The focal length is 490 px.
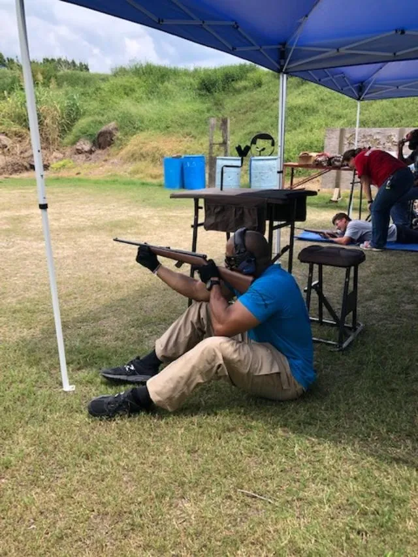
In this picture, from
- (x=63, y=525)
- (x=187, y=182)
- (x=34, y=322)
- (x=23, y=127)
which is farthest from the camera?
(x=23, y=127)

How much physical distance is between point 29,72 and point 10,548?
222cm

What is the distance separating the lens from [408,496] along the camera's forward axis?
81.0 inches

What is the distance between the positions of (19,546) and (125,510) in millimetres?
409

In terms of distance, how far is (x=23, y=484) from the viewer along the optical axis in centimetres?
219

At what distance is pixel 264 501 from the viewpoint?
2.06 metres

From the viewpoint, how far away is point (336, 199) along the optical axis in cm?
1125

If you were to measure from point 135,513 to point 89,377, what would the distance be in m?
1.28

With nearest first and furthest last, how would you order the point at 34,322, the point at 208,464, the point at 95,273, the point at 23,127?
1. the point at 208,464
2. the point at 34,322
3. the point at 95,273
4. the point at 23,127

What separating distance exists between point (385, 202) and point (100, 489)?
487cm

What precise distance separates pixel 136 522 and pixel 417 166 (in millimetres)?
6853

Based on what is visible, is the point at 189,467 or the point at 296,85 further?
the point at 296,85

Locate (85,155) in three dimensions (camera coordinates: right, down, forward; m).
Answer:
(-5.09, -5.11, 20.16)

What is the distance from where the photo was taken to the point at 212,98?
23.4m

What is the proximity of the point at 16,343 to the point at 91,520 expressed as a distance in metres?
2.07

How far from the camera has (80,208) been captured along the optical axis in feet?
34.2

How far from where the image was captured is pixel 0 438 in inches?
98.8

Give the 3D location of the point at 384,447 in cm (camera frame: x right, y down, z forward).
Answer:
(86, 83, 240)

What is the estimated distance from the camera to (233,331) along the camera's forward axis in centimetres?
251

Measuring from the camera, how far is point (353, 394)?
2906 mm

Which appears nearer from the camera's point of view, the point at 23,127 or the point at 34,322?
the point at 34,322

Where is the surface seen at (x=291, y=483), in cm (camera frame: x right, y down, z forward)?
(37, 91, 217)
